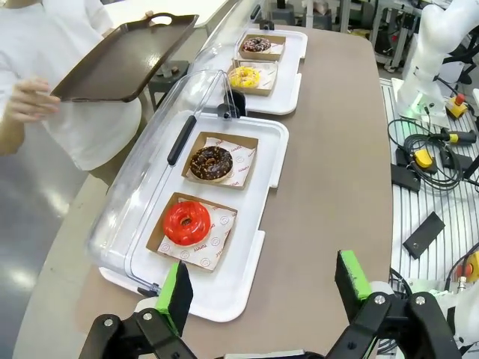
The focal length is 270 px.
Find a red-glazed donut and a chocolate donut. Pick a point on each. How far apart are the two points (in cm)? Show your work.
Red-glazed donut: at (187, 224), depth ≈ 51.1 cm
Chocolate donut: at (212, 164), depth ≈ 57.5 cm
Difference across the image ≈ 12.6 cm
Depth difference = 57.5 − 51.1 = 6.4 cm
Distance = √(difference across the image² + depth difference²) = √(12.6² + 6.4²) = 14.1 cm
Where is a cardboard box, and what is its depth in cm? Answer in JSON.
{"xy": [248, 142], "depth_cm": 61.2}
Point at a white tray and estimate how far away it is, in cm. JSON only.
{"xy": [221, 291], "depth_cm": 45.4}
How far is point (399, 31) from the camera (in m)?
1.983
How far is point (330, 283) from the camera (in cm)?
45.5
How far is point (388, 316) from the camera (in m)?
0.087
